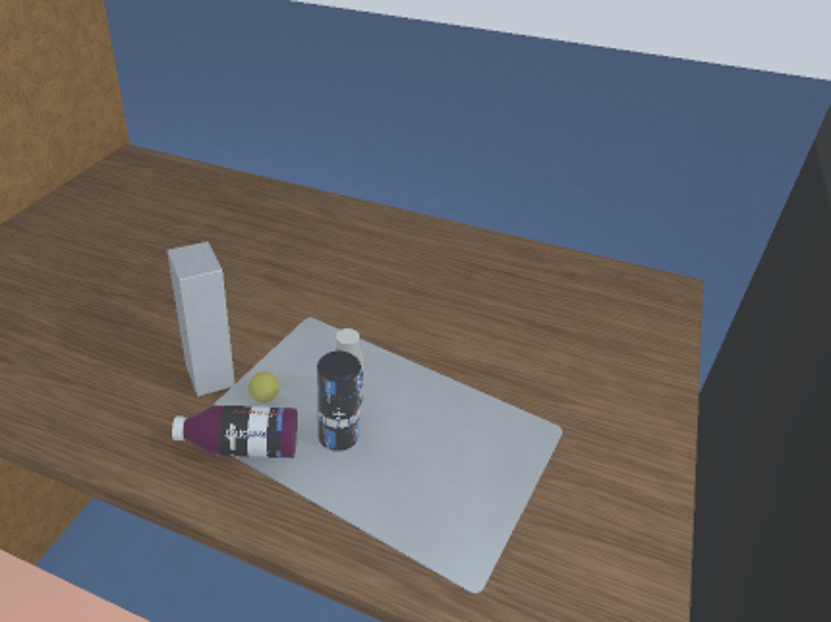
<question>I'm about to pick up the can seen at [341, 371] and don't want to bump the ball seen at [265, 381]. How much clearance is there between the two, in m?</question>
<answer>~0.076 m.</answer>
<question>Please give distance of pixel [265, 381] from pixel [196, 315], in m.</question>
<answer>~0.134 m.</answer>
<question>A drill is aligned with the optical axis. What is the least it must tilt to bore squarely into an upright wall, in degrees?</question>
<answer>~39 degrees.</answer>
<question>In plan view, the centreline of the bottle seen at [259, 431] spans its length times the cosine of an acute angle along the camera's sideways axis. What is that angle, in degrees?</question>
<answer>~2 degrees.</answer>
